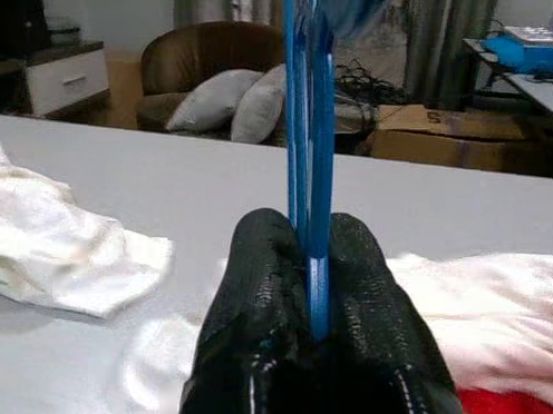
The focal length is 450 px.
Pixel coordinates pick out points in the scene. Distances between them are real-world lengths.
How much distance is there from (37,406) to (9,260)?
0.393 ft

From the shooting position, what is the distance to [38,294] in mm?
354

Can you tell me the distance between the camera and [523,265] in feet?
1.045

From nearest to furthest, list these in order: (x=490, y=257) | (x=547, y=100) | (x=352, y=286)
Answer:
1. (x=352, y=286)
2. (x=490, y=257)
3. (x=547, y=100)

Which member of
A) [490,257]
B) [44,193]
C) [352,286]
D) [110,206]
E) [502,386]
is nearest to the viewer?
[352,286]

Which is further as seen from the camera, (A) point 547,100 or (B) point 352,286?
(A) point 547,100

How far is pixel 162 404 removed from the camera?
280mm

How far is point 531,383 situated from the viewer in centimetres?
26.7

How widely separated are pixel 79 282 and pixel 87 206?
158 mm

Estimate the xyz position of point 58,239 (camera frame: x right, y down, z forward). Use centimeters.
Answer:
(-17.9, 2.7, 37.3)

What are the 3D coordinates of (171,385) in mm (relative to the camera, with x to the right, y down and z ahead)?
(-66, 112, 287)

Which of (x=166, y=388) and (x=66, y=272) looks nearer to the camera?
(x=166, y=388)

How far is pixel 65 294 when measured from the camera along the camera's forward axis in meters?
0.358

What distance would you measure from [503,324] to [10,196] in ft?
1.274

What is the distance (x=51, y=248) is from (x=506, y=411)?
33.4 cm

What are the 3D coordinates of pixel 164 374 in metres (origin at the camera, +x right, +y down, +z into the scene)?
(-0.073, 0.108, 0.297)

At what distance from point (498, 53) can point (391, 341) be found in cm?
157.5

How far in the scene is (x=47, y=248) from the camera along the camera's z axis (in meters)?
0.361

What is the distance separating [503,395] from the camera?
269mm

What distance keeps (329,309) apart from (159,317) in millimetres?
314

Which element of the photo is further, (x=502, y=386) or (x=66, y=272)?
(x=66, y=272)

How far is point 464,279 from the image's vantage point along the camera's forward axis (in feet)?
1.014

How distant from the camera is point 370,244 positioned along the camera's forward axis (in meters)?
0.081
